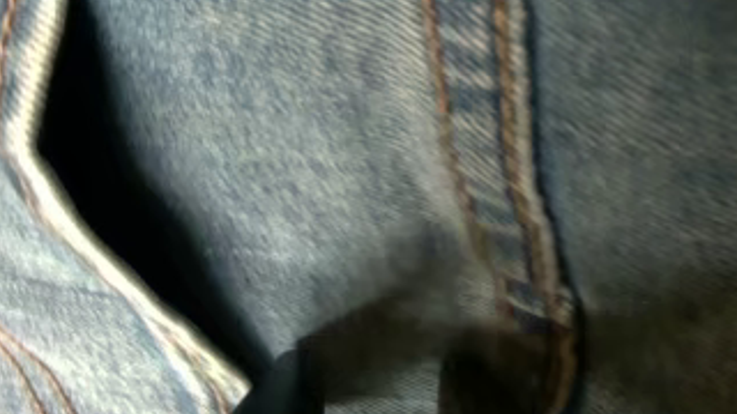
**If the jaws kept going straight ahead, would they pass within 2 centimetres of the jeans seen at 388,31?**
no

